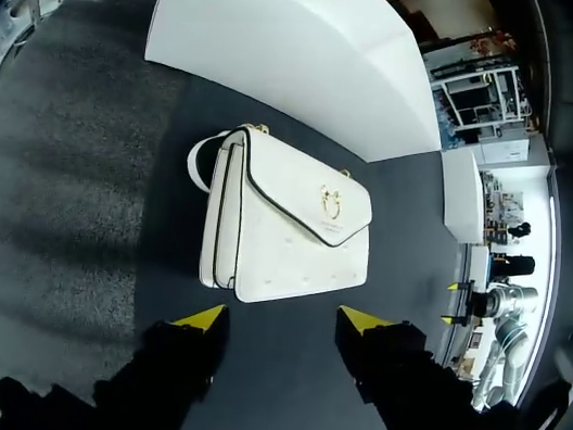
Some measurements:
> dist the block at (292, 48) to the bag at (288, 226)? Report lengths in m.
0.162 metres.
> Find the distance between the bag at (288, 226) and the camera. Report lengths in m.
0.186 metres.
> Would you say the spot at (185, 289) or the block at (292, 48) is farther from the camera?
The spot at (185, 289).
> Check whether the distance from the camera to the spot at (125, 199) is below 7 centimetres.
No.
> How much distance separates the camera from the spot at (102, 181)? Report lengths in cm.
15.9 centimetres.
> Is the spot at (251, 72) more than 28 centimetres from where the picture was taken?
No.
